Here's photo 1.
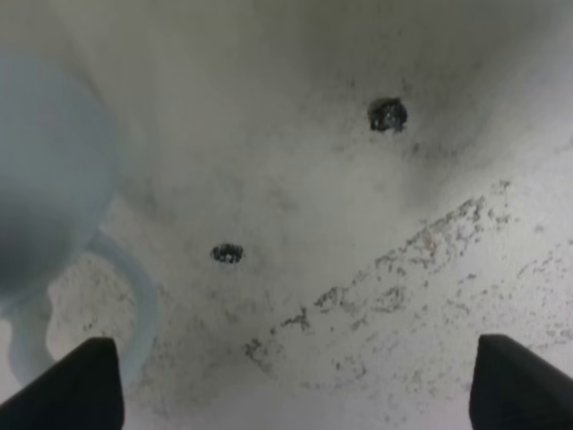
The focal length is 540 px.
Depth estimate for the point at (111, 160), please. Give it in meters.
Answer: Approximately 0.179 metres
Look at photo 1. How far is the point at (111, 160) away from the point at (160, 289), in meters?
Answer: Approximately 0.050 metres
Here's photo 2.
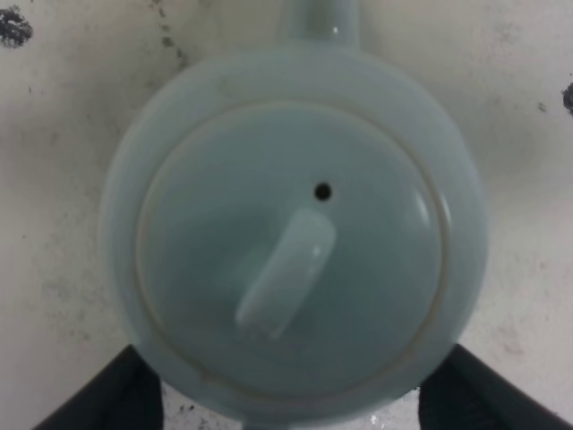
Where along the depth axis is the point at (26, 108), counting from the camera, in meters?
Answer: Approximately 0.155 metres
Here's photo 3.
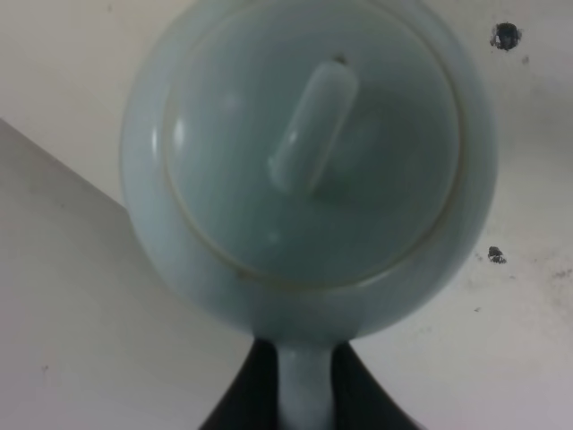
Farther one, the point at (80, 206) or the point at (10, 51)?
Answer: The point at (80, 206)
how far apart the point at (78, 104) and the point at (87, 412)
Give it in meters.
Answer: Approximately 0.205 metres
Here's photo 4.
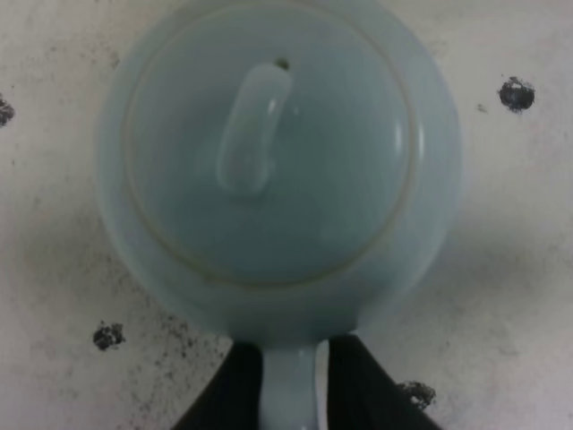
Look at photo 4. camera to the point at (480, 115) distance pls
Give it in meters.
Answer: Approximately 0.160 metres
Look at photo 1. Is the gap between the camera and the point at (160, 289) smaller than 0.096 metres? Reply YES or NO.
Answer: NO
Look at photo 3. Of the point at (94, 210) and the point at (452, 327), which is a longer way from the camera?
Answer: The point at (94, 210)
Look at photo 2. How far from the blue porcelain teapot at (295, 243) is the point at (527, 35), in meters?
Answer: Approximately 0.107 metres
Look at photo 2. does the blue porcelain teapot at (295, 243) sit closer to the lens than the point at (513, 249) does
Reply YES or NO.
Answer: YES
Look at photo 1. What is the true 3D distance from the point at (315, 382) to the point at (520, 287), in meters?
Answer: Approximately 0.081 metres
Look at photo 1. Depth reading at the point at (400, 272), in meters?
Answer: Approximately 0.176 metres
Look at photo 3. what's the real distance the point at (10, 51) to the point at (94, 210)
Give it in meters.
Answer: Approximately 0.129 metres
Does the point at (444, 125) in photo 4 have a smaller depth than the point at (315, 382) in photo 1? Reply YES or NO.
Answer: YES
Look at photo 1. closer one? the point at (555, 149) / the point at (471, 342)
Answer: The point at (555, 149)
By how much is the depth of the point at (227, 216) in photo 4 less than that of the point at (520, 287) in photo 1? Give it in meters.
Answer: 0.024 metres
